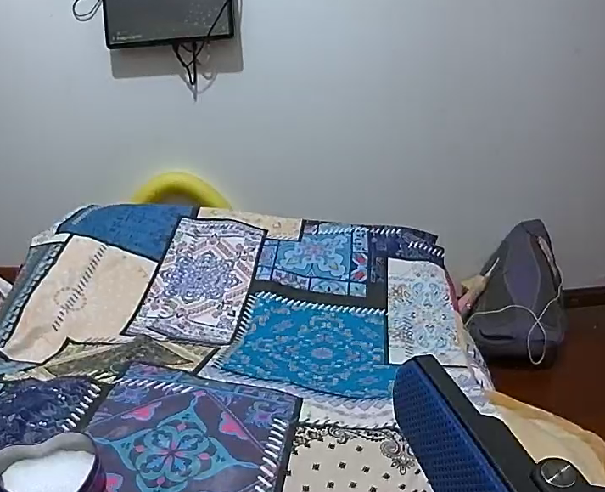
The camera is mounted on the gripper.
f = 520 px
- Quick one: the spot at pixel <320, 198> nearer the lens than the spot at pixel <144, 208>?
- no
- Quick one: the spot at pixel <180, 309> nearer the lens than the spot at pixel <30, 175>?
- yes
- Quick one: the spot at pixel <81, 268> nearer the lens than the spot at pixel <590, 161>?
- yes
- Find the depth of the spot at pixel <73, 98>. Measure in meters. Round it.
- 1.5 m.
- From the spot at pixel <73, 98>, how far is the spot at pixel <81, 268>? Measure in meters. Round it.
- Just about 0.9 m.
